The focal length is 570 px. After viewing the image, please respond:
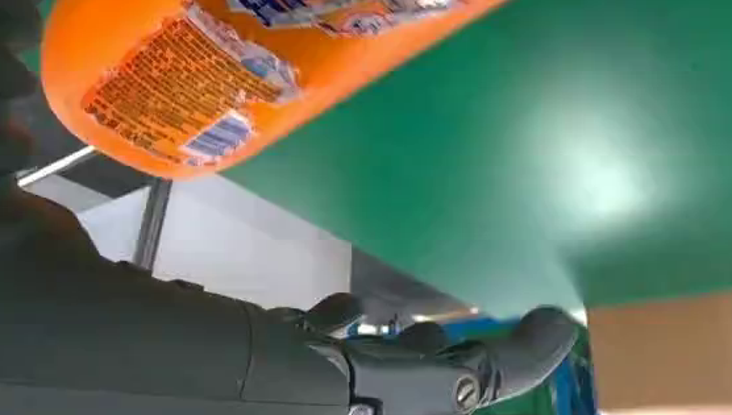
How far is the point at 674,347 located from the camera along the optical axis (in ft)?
1.84

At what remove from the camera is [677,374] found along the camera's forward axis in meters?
0.55

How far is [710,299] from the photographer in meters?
0.56

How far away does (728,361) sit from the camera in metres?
0.53

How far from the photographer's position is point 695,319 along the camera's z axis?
1.827 ft

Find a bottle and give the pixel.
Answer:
(327, 0)

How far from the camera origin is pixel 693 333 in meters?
0.55
